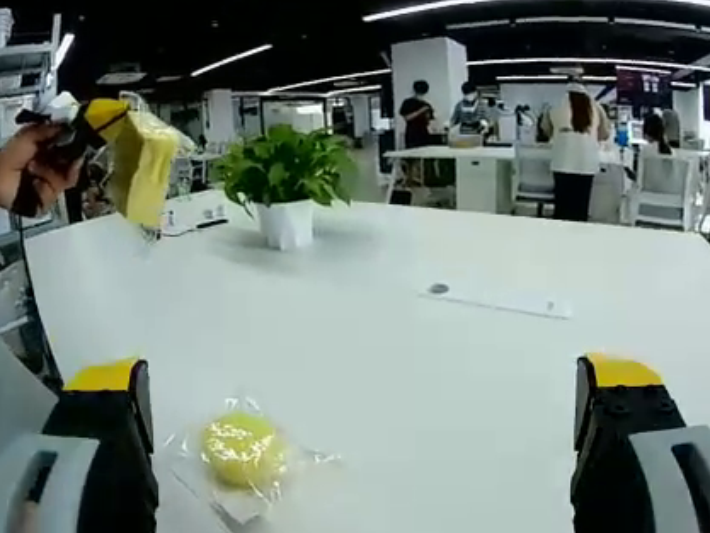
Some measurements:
So how far away from us is point x=322, y=433 in this picture? Answer in inches. Roughly is fine. Number only. 14
Point x=274, y=85: how much farther than point x=440, y=474? Answer in inches. Roughly is fine. Number only. 203
Tell me the distance from the camera to point x=385, y=227. Answer in inches. Roughly is fine. Number only. 42
What is the distance between the camera and point x=508, y=21? Answer in inches. Roughly is fine. Number only. 153
Along the optical axis, what's the offset from point x=356, y=264 to point x=647, y=74? Answer in inches. Roughly is fine. Number only. 45
how far away is point x=440, y=474 from point x=385, y=227
Answer in inches. Roughly is fine. Number only. 33
